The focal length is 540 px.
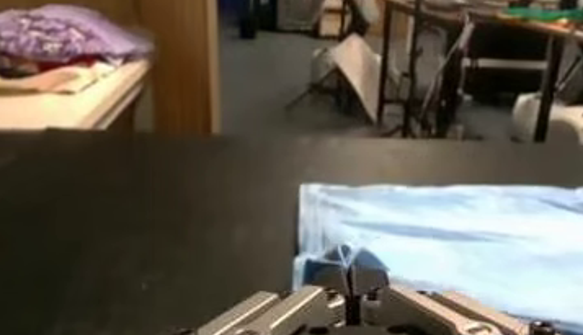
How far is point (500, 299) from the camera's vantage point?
33.9 centimetres

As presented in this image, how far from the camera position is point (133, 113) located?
1167 millimetres

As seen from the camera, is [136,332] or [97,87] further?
[97,87]

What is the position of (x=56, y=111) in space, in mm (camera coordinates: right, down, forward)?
(-299, -71, 700)

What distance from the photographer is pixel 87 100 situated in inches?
29.51

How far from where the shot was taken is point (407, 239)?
408 millimetres

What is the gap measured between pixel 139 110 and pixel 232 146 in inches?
25.39

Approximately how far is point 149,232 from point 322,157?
0.712 ft

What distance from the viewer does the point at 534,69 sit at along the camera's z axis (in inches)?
149.42

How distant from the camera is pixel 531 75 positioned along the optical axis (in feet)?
12.615

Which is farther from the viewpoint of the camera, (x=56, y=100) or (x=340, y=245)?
(x=56, y=100)

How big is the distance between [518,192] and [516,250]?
109 mm

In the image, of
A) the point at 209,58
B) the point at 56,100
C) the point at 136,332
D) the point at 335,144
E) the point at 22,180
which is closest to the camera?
the point at 136,332

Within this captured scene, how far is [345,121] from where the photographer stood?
10.913 feet

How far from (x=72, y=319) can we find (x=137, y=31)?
831 mm

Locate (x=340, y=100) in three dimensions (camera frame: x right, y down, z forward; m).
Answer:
(0.339, -0.459, 3.648)

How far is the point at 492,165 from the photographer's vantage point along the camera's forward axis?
1.872 feet

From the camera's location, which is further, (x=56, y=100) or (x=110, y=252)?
(x=56, y=100)

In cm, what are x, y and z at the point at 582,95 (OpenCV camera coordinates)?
(164.8, -40.6, 291.4)

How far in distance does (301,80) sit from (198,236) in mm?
3939

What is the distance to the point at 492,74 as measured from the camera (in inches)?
154.29

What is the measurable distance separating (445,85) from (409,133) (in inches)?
11.04

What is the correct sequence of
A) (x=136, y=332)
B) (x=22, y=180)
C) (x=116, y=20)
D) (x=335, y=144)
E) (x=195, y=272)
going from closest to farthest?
(x=136, y=332) < (x=195, y=272) < (x=22, y=180) < (x=335, y=144) < (x=116, y=20)
